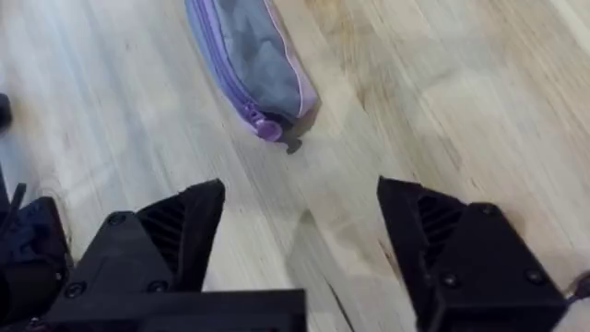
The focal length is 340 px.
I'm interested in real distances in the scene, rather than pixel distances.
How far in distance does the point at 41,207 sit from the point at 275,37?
14.08 inches

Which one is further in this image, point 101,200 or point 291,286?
point 101,200

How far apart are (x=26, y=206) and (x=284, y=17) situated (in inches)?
15.23

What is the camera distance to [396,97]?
12.57 inches

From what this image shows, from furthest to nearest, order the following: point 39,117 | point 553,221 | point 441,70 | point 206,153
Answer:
1. point 39,117
2. point 206,153
3. point 441,70
4. point 553,221

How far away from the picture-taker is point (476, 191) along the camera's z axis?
29.2cm

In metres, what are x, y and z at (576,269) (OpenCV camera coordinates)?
(0.219, 0.086, 0.266)

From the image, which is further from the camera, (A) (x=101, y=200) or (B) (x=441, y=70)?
(A) (x=101, y=200)

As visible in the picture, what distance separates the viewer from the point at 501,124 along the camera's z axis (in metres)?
0.292

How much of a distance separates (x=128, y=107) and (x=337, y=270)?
1.003 feet

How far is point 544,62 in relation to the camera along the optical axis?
28.9 centimetres

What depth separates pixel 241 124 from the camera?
0.361 m

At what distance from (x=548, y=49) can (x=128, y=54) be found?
17.42 inches

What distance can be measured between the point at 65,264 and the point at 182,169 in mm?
183

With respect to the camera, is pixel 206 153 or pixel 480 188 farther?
pixel 206 153

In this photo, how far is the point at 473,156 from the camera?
29.5 cm

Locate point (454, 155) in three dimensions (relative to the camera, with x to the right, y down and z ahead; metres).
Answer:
(0.138, -0.005, 0.300)

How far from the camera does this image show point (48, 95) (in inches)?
17.39

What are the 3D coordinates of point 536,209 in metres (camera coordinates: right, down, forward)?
(0.196, 0.040, 0.278)

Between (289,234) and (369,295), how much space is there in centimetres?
9.2

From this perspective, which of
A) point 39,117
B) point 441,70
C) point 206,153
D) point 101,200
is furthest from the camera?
point 39,117

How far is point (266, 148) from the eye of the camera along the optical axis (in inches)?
13.76

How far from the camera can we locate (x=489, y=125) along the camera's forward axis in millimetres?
295
